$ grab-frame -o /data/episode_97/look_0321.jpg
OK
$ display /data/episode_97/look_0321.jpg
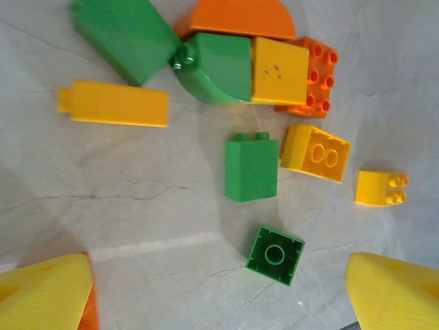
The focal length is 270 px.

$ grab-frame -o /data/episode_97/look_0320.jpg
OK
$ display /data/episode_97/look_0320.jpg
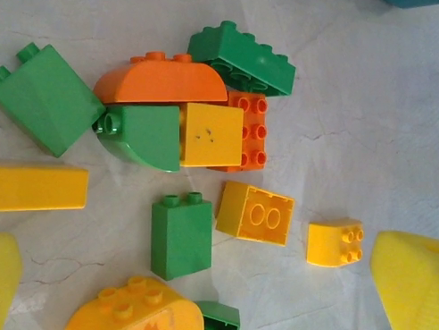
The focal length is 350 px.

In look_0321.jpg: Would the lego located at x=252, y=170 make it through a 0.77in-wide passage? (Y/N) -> N
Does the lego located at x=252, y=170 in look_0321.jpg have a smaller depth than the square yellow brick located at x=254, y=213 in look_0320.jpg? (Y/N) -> Y
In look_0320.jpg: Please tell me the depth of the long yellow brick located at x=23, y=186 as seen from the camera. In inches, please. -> 5.0in
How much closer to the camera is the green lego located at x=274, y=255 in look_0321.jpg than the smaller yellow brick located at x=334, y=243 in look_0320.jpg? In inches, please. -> 3.6in
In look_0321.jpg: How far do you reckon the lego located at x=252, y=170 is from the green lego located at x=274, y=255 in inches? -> 2.5in
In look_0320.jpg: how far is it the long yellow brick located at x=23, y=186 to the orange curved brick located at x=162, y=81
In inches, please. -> 2.8in
